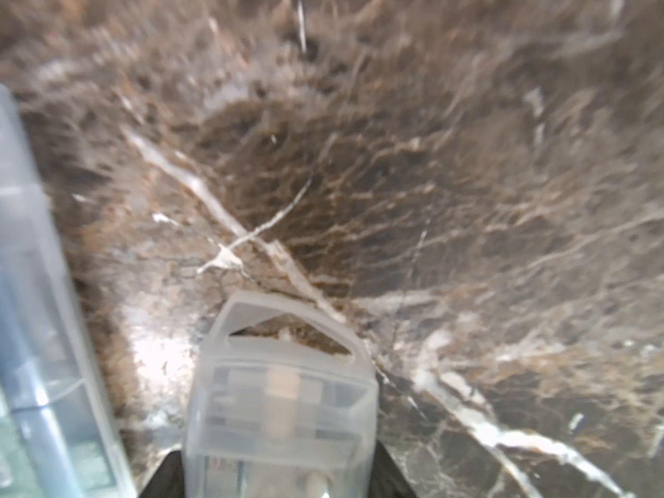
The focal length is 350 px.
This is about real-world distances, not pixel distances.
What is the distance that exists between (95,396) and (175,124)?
6.7 cm

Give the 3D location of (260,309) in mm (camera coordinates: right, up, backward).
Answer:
(-19, -15, -89)

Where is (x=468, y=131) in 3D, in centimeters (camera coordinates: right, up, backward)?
(2.9, 2.4, -8.6)

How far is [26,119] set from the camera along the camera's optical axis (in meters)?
0.071

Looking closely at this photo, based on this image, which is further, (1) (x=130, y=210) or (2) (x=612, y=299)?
(2) (x=612, y=299)

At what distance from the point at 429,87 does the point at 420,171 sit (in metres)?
0.017

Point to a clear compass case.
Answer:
(281,403)

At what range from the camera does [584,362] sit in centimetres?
10.5

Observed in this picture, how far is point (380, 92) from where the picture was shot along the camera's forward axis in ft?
0.266

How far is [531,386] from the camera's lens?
105 millimetres

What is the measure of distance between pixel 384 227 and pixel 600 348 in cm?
6.7

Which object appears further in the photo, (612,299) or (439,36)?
(612,299)

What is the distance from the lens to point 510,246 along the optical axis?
94 millimetres

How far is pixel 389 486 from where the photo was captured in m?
0.076

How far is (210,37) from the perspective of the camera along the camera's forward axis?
73mm

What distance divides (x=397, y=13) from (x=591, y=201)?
6.1cm

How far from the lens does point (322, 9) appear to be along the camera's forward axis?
7.5 centimetres
